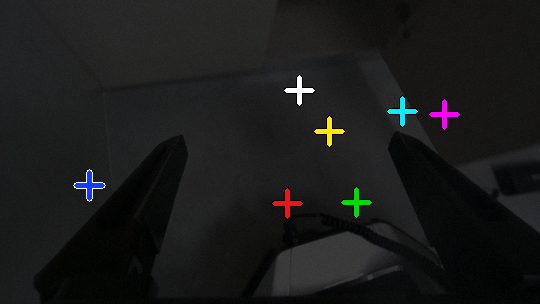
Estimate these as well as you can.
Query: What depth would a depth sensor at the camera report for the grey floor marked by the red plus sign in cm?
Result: 77.9
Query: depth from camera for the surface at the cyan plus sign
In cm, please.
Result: 91.4
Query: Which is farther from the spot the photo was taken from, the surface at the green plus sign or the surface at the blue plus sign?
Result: surface at the green plus sign
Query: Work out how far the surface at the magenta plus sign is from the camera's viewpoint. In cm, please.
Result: 67.1
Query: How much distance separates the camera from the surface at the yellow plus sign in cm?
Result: 85.5
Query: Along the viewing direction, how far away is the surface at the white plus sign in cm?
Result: 86.8
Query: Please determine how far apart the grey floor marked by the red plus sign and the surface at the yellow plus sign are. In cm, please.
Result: 26.1
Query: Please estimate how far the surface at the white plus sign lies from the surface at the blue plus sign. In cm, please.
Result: 61.8
